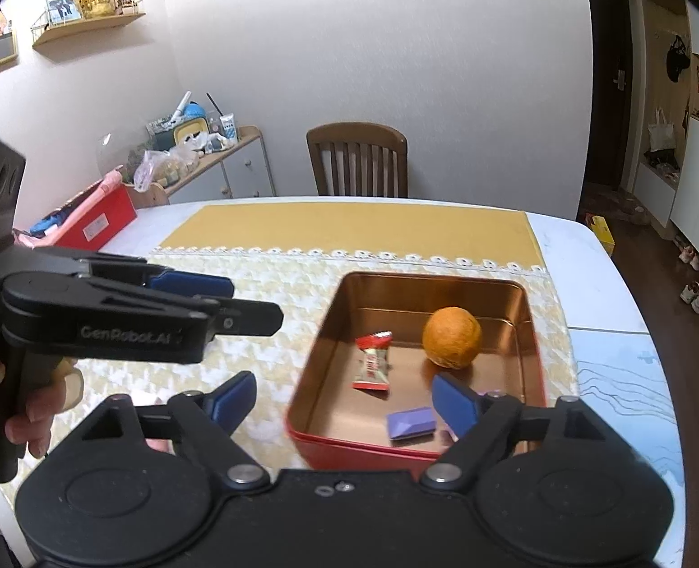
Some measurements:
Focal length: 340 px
Pixel (236,353) appears at a camera distance of 35 cm.
Of pixel (550,137) and pixel (594,176), the one sitting further away is pixel (594,176).
Of pixel (92,234) and pixel (358,143), the one in front from the camera's view is pixel (92,234).
The depth of pixel (282,458) is 25 cm.
The camera is separated from pixel (259,205) by 66 cm.
